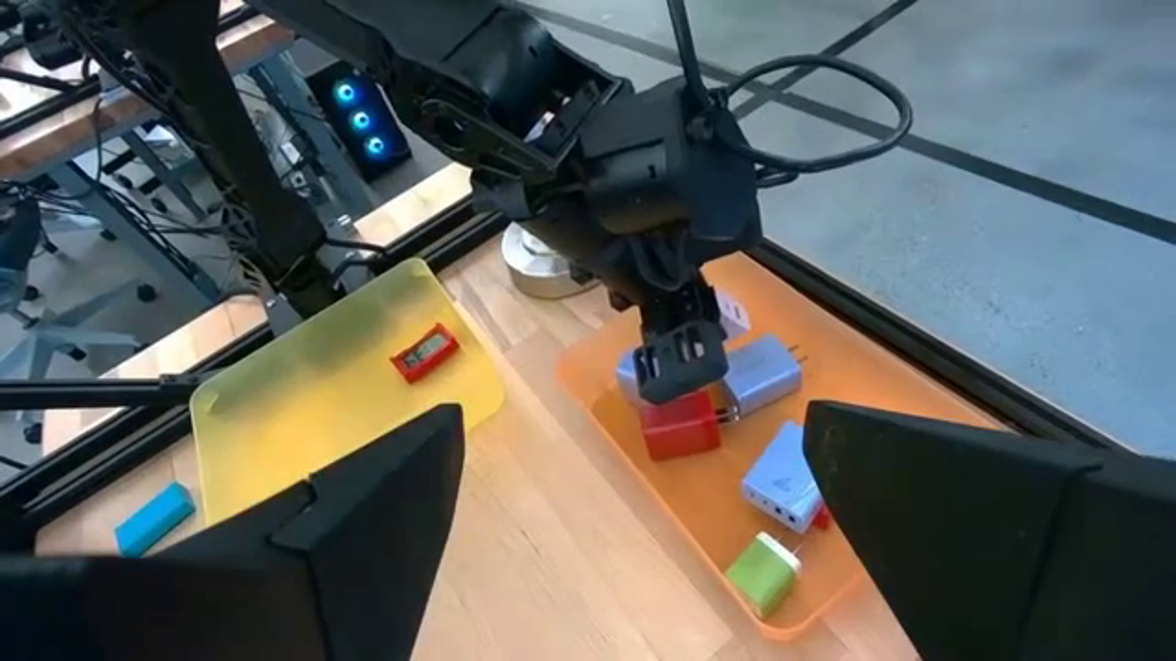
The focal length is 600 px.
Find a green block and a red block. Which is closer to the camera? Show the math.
Green block: at (765, 570), depth ~ 36.8 cm
Red block: at (680, 423), depth ~ 43.6 cm
Comparison: 36.8 < 43.6
Closer: green block
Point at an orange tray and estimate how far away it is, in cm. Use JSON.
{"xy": [855, 373], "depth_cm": 45.6}
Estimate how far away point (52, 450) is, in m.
0.638
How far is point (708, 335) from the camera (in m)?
0.355
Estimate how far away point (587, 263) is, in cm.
35.6
